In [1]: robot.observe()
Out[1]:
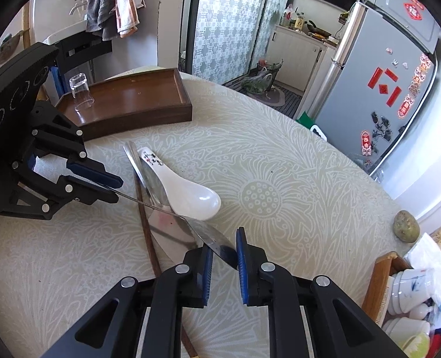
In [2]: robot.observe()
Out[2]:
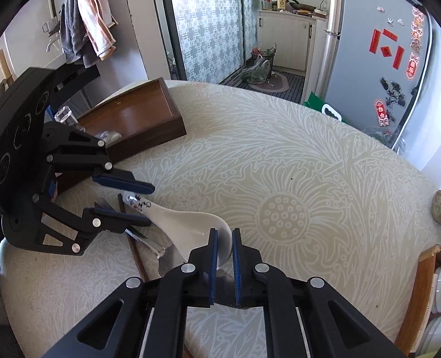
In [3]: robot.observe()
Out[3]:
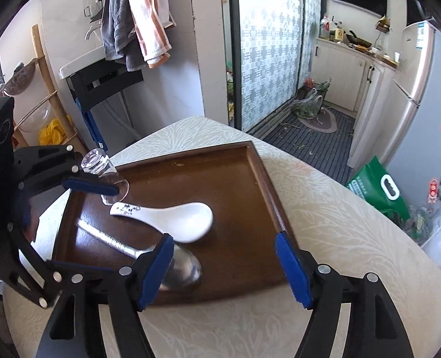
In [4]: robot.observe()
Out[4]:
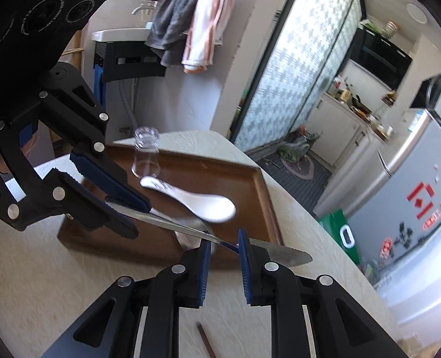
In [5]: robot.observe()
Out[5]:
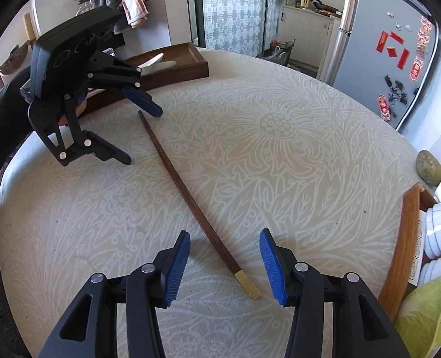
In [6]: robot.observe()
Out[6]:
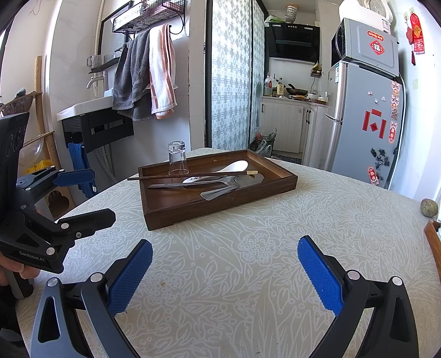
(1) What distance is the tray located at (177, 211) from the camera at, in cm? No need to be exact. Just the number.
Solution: 24
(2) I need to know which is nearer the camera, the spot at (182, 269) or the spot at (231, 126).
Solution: spot at (182, 269)
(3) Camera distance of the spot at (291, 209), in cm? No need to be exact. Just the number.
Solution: 28
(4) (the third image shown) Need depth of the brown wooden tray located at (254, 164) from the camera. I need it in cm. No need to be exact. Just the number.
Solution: 22
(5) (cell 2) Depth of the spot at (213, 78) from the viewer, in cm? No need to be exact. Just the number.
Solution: 114
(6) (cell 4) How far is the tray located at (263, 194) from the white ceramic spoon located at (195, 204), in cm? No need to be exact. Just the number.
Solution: 12
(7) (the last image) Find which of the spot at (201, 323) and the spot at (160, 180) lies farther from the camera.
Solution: spot at (160, 180)
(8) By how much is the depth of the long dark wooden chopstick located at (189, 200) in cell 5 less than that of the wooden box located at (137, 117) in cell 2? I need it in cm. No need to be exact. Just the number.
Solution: 11
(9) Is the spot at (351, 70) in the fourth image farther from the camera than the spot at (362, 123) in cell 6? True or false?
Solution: True.
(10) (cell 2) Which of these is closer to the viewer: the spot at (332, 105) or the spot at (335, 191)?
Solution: spot at (335, 191)
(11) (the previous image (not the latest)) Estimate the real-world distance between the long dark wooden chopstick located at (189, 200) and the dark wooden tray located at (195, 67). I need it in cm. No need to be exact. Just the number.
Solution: 22
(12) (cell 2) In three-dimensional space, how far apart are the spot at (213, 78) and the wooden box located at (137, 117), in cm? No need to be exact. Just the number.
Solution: 108
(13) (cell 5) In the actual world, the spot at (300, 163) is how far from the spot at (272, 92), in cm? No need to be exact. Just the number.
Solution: 13
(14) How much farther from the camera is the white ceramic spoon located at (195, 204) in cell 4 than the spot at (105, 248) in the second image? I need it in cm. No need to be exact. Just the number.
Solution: 8
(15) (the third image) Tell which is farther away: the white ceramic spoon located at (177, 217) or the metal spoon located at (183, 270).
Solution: white ceramic spoon
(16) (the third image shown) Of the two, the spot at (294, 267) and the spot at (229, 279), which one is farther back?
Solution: spot at (229, 279)
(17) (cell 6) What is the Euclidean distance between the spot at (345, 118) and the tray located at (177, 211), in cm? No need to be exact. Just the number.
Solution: 85
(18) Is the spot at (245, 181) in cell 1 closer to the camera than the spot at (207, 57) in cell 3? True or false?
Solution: True.
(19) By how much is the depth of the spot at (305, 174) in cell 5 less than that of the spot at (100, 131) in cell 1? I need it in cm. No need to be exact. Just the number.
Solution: 6
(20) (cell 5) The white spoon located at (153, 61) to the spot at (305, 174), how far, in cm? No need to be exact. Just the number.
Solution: 32
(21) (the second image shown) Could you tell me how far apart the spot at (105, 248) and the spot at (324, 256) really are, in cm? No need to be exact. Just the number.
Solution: 20
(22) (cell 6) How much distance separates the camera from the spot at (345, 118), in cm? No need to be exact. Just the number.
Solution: 67
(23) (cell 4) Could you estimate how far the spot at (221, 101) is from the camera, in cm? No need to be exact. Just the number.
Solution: 63
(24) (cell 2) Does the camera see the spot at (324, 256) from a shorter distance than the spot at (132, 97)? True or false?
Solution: True.
